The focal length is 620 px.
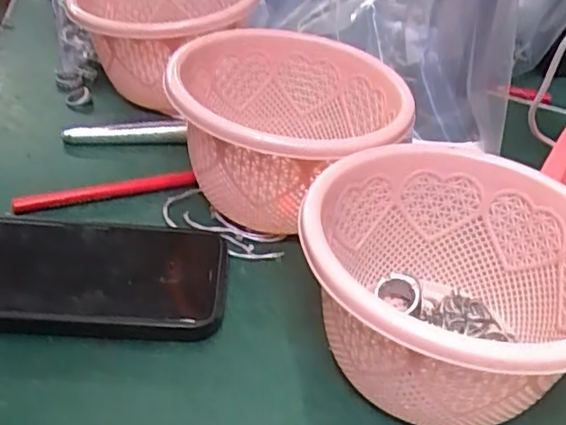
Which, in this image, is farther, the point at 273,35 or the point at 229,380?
the point at 273,35

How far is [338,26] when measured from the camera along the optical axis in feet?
1.702

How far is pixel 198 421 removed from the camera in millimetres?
294

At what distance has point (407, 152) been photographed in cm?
33.8

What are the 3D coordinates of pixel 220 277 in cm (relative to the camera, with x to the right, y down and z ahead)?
(-3.6, 3.7, 35.8)

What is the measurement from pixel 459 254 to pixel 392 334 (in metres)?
0.147

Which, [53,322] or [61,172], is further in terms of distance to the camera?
[61,172]

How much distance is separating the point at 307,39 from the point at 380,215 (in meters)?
0.144

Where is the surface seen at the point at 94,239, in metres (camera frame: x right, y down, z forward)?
(-0.109, 0.016, 0.363)

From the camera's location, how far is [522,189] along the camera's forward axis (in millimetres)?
331

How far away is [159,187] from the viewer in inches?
16.52

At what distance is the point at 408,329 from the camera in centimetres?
23.0

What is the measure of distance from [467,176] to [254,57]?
0.546 ft

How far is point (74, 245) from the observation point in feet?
1.172

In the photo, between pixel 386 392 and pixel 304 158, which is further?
pixel 304 158

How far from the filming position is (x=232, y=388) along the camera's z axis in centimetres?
31.2

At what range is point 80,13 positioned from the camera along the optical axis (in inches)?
17.66

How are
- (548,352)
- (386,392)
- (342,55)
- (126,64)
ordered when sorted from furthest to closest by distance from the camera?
1. (126,64)
2. (342,55)
3. (386,392)
4. (548,352)

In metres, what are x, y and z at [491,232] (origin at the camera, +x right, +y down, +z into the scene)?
(0.119, 0.012, 0.353)

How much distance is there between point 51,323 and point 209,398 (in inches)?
3.46

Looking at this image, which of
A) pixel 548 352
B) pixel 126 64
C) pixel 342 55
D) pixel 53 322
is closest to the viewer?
pixel 548 352

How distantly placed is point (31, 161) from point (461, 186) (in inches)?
11.39

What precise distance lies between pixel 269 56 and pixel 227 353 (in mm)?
205
